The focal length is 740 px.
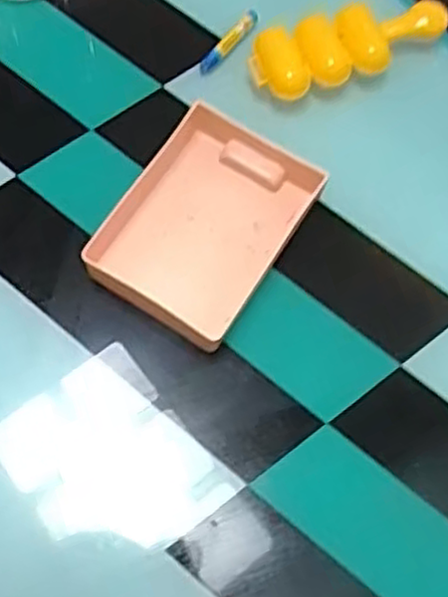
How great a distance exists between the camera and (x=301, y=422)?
518 mm

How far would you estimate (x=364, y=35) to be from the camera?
0.59 meters

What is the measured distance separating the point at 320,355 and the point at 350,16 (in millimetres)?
274

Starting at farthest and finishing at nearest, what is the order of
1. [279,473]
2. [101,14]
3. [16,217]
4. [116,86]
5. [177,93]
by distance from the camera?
[101,14] → [116,86] → [177,93] → [16,217] → [279,473]

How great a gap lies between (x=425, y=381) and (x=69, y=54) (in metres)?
0.44

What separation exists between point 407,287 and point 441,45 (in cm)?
20.4

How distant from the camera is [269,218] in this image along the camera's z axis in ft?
1.88

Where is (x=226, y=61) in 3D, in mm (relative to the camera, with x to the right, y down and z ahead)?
(2, -198, 616)

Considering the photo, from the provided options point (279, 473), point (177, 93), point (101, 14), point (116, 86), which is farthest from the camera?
point (101, 14)

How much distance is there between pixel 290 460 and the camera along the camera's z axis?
1.679 feet

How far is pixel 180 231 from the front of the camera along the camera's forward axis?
1.820 feet

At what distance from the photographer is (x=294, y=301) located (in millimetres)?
554

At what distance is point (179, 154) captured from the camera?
56.0 centimetres

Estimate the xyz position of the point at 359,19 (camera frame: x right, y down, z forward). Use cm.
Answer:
(10.8, -22.2, 59.4)

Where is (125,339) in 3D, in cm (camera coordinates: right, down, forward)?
(-7.1, 3.0, 53.3)

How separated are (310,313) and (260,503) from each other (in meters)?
0.14

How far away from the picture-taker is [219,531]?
1.631ft

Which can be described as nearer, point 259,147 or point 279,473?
point 279,473

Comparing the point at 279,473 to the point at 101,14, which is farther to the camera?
the point at 101,14

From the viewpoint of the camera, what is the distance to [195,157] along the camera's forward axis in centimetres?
56.2

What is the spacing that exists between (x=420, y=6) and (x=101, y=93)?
314 millimetres

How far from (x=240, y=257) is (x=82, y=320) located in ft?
0.42

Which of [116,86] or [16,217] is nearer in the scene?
[16,217]
